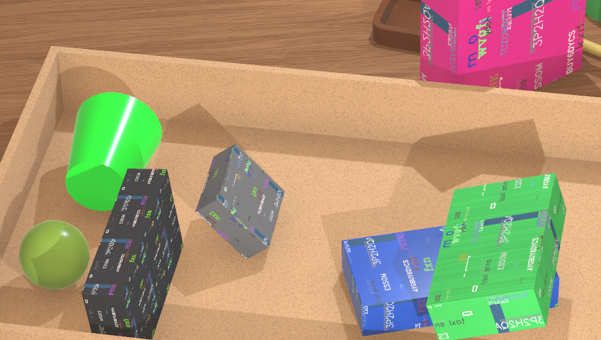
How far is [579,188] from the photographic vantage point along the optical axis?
228.5cm

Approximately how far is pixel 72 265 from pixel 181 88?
0.271 m

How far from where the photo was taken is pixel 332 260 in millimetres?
2214

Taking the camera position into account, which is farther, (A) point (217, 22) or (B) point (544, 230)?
(A) point (217, 22)

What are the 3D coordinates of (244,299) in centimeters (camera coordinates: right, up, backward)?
(-5.1, -11.9, -217.5)

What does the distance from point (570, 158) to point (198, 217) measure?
14.50 inches

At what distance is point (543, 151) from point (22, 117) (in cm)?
50.4

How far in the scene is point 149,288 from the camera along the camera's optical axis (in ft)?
6.959

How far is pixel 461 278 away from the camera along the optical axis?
2.045m

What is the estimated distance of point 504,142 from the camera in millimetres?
2320

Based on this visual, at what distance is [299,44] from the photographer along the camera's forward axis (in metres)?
2.474

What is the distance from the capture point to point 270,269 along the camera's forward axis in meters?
2.206

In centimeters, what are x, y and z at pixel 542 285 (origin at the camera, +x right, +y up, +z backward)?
(20.6, -9.8, -202.9)

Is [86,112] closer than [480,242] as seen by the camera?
No

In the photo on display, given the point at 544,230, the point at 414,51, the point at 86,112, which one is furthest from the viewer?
the point at 414,51

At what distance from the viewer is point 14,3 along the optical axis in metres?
2.541

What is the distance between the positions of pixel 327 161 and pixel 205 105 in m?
0.138

